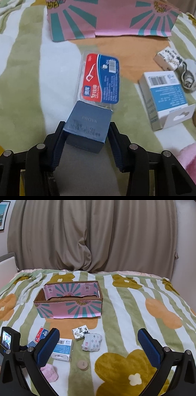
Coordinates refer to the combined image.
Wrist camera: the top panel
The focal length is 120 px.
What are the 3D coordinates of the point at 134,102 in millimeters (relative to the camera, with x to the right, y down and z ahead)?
(53, 7, 167)

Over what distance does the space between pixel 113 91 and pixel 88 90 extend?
0.03 metres

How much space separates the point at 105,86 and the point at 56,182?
12.9cm

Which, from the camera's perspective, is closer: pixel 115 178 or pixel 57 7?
pixel 115 178

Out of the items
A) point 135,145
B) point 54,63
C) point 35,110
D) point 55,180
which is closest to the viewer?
point 135,145

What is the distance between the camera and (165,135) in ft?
0.47

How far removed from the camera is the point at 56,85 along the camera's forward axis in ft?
0.51

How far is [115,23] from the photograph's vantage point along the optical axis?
0.21 meters

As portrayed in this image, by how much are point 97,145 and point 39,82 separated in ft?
0.38

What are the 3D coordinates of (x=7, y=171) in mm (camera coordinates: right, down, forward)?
(-53, 45, 43)

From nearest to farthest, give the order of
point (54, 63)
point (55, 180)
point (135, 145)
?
point (135, 145) → point (55, 180) → point (54, 63)

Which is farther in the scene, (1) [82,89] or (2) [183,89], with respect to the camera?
(2) [183,89]

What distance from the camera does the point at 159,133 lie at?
5.71 inches

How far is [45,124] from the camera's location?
13.0 centimetres

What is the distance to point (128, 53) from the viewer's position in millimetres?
207

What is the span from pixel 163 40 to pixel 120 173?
0.33 m

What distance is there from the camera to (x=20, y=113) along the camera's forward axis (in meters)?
0.13

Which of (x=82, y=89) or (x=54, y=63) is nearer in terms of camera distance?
(x=82, y=89)

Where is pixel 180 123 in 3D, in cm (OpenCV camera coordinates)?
(13.5, 4.2, 15.1)

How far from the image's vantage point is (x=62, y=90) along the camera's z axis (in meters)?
0.15

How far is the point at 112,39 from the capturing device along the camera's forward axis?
0.22 metres

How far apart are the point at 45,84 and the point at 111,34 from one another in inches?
6.80

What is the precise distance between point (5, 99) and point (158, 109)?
216 millimetres
